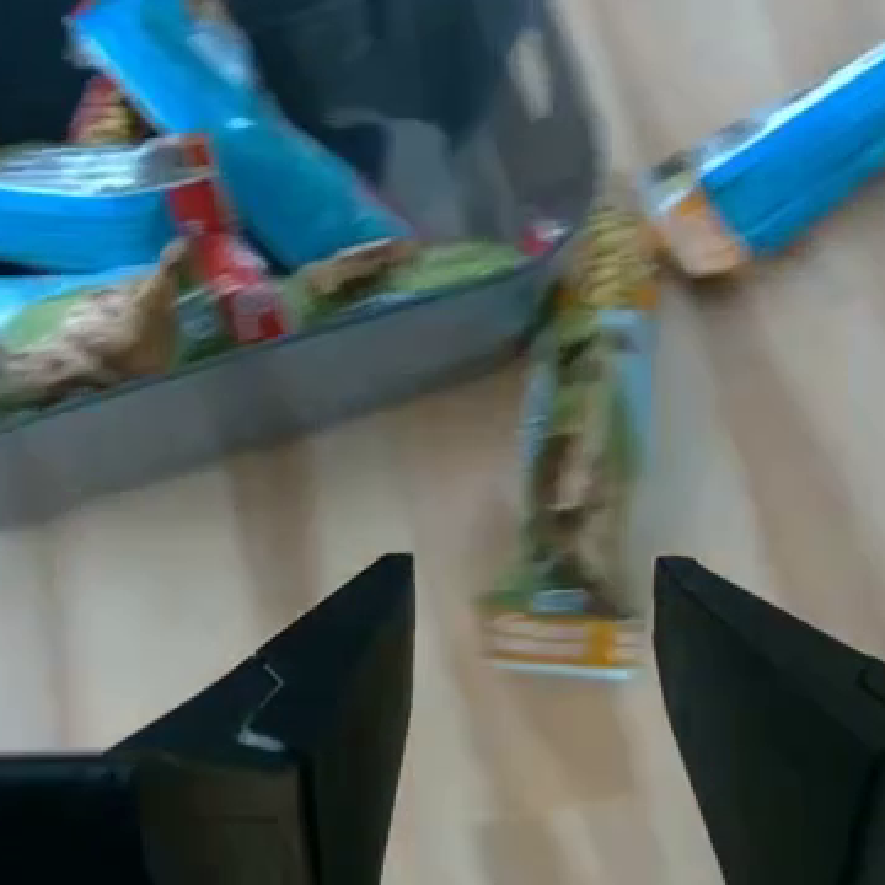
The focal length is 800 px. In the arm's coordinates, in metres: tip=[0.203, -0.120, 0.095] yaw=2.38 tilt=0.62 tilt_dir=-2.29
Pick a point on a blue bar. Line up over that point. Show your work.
Blue bar: at (876, 124)
Where the gripper would land: (517, 625)
Error right in the picture ~ 0.091 m
Error up in the picture ~ 0.120 m
Picture right, in the arm's axes = (cos(yaw), sin(yaw)) = (cos(2.38), sin(2.38)) = (-0.724, 0.690)
Picture up, in the arm's axes = (-sin(yaw), cos(yaw)) = (-0.690, -0.724)
Move = error right * picture right + error up * picture up = 0.091 * (-0.724, 0.690) + 0.120 * (-0.690, -0.724) = (-0.149, -0.024) m
Target = tip + move = (0.203, -0.120) + (-0.149, -0.024) = (0.054, -0.144) m
Distance to move = sqrt((-0.149)**2 + (-0.024)**2) = 0.151 m
Already lined up (within 0.02 m)? 0.151 >= 0.02, so no
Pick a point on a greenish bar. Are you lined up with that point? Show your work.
Greenish bar: at (583, 468)
Where the gripper would land: (517, 625)
Error right in the picture ~ 0.016 m
Error up in the picture ~ 0.034 m
Picture right, in the arm's axes = (cos(yaw), sin(yaw)) = (cos(2.38), sin(2.38)) = (-0.724, 0.690)
Picture up, in the arm's axes = (-sin(yaw), cos(yaw)) = (-0.690, -0.724)
Move = error right * picture right + error up * picture up = 0.016 * (-0.724, 0.690) + 0.034 * (-0.690, -0.724) = (-0.035, -0.014) m
Target = tip + move = (0.203, -0.120) + (-0.035, -0.014) = (0.168, -0.134) m
Distance to move = sqrt((-0.035)**2 + (-0.014)**2) = 0.038 m
Lined up (within 0.02 m)? 0.038 >= 0.02, so no
